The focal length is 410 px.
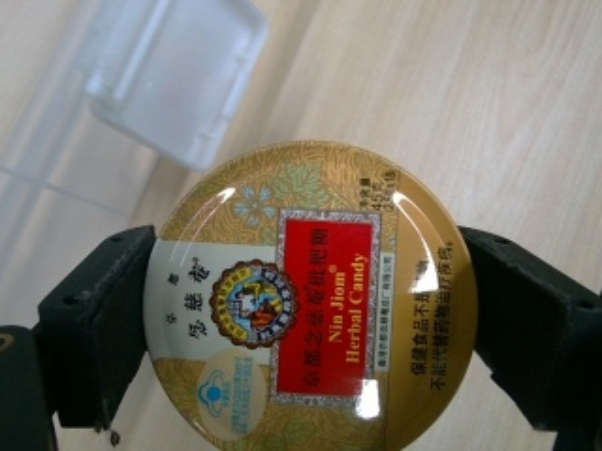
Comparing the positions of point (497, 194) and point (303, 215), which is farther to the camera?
point (497, 194)

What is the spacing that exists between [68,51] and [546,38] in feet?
0.851

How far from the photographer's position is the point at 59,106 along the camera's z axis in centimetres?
20.9

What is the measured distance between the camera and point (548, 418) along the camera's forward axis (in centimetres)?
7.4

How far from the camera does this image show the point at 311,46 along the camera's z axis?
0.221 meters

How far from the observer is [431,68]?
224 mm

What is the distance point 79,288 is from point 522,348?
0.081 m

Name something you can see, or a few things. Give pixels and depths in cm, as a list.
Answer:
- round gold candy tin [311,297]: 8.0 cm

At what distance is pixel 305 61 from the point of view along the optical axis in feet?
0.722

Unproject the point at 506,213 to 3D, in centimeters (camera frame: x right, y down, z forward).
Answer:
(10.4, -0.6, 21.7)

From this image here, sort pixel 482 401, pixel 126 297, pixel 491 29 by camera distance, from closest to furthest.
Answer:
pixel 126 297 < pixel 482 401 < pixel 491 29

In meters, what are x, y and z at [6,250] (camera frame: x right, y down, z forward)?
(-0.153, 0.013, 0.198)

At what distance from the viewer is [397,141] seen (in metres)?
0.218

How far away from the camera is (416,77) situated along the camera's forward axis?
22.3cm

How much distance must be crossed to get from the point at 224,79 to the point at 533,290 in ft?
0.431

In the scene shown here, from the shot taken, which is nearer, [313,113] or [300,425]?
[300,425]

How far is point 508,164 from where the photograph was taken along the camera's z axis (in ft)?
0.723
